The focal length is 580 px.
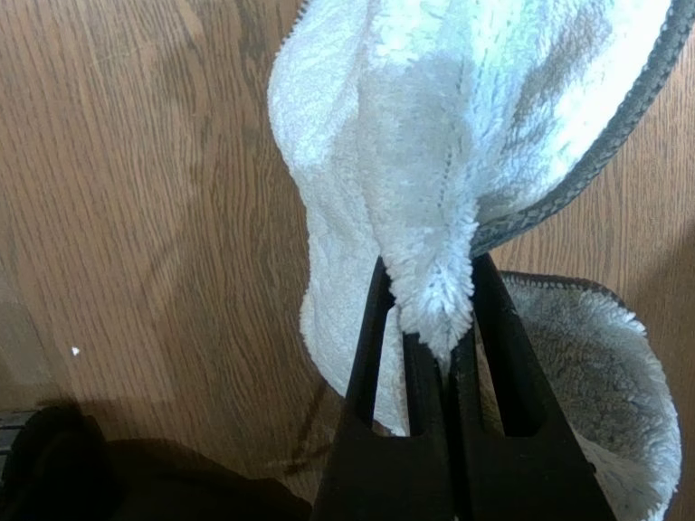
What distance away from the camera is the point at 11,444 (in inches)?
18.13

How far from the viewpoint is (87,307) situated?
1.685 feet

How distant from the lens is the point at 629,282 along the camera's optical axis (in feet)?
1.626

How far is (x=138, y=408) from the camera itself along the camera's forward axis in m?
0.552

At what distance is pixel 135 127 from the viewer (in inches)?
17.75

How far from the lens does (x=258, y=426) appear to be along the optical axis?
55.4 cm

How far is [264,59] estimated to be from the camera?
42.7cm

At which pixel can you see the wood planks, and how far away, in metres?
[30,174], 0.470 metres

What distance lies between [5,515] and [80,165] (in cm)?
26.4

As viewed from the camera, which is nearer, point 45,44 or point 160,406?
point 45,44

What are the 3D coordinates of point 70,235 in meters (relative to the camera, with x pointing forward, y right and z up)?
(0.489, -0.225, 0.020)

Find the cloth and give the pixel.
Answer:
[473,100]

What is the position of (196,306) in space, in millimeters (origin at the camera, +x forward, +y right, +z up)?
(509, -128, -40)

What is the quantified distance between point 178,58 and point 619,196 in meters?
0.359

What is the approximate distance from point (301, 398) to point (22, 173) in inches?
11.66

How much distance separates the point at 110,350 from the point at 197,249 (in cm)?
13.2

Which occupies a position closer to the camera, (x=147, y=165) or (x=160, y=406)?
(x=147, y=165)

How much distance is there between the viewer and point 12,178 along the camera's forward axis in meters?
0.472
